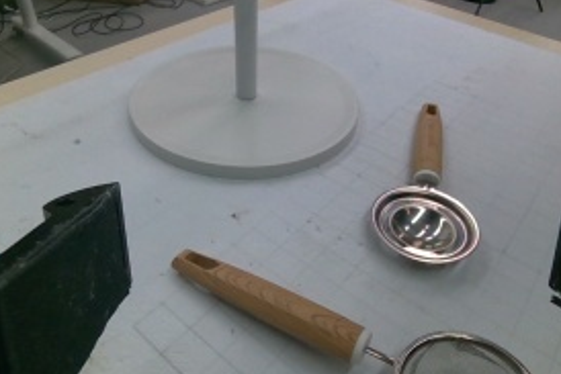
Give me the width of the handle near [314, 325], please. 0.019m.
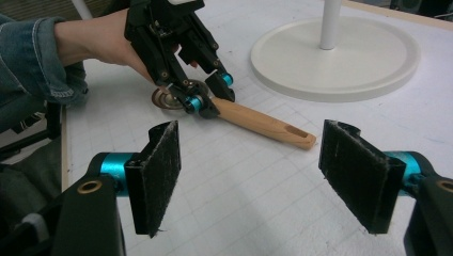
Give me the width of the wooden handle, please. 0.020m.
